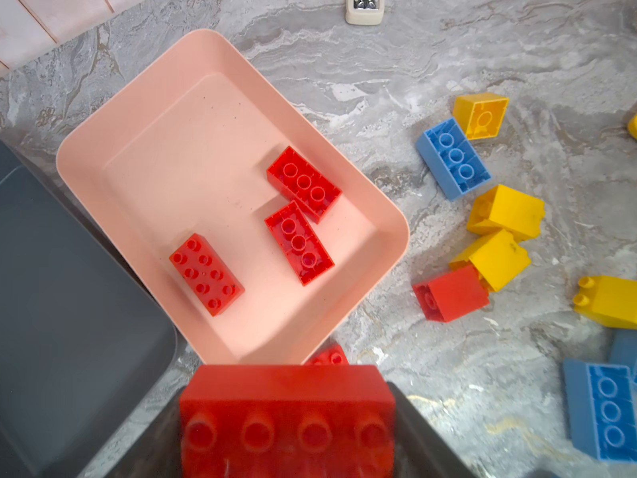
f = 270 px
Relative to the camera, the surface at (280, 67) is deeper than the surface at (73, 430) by 8.7cm.
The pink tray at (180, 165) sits 25.5cm from the camera.
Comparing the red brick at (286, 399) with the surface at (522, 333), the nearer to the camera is the red brick at (286, 399).
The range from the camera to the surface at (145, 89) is 23.8cm.
